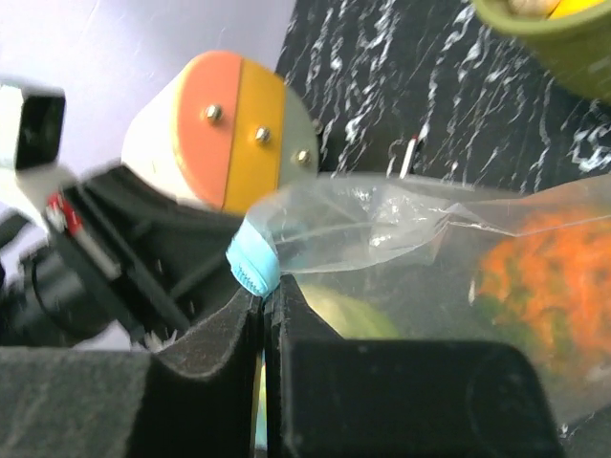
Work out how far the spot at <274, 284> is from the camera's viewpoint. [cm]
Roughly 12.9 cm

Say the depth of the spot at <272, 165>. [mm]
Roughly 555 mm

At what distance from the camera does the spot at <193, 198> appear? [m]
Roughly 0.485 m

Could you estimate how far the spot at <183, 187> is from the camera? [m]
Roughly 0.483 m

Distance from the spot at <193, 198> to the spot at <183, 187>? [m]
Roughly 0.017 m

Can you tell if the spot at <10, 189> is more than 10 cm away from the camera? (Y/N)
Y

